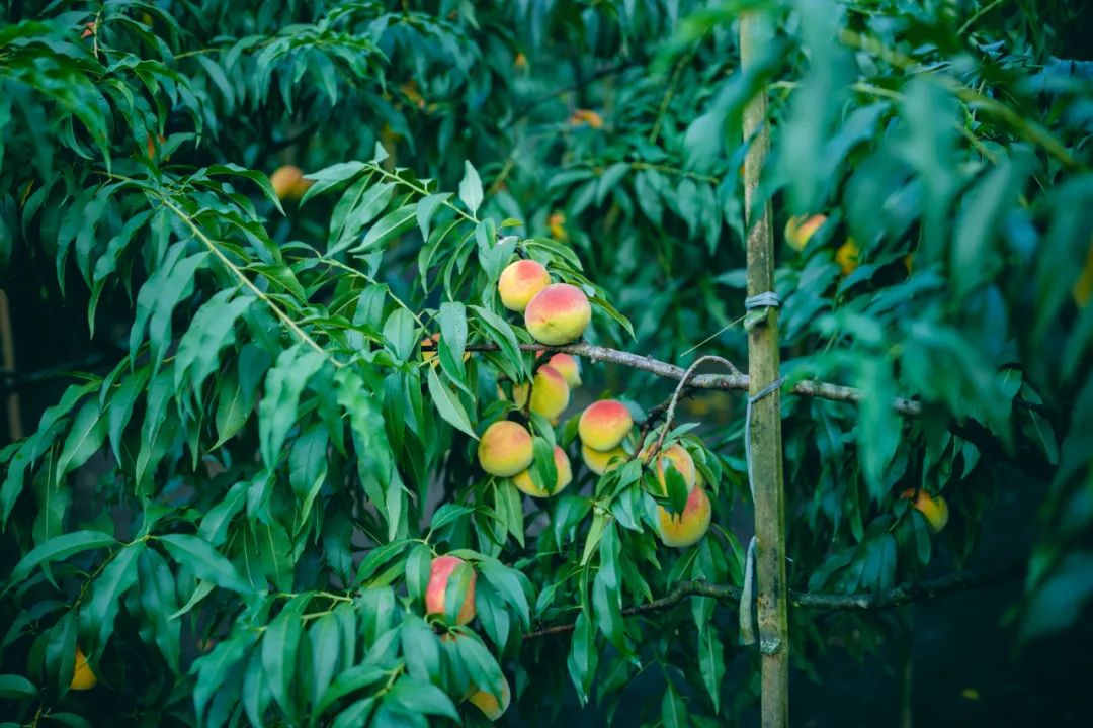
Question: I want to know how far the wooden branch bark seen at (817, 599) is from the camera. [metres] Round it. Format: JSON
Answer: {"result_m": 1.4}

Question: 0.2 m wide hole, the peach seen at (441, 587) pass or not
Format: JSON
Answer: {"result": true}

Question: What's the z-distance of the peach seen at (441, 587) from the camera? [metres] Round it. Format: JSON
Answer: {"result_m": 1.3}

